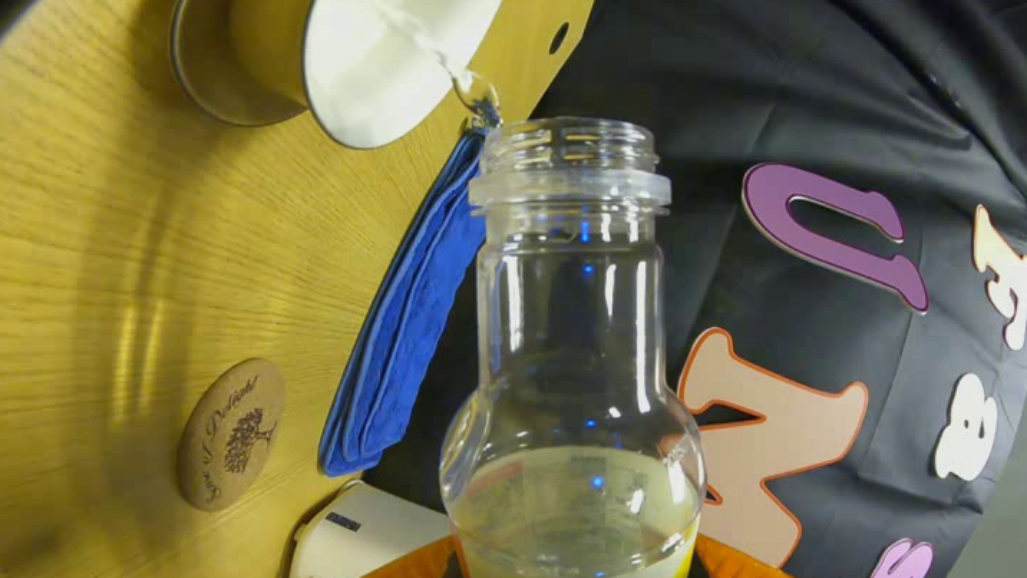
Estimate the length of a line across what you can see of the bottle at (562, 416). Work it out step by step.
True size: about 5.3 cm
Edges: (456, 416), (690, 416)
Size in pixels = 690 - 456 = 234 px
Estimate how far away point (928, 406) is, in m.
0.662
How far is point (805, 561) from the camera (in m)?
0.611
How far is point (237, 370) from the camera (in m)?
0.191
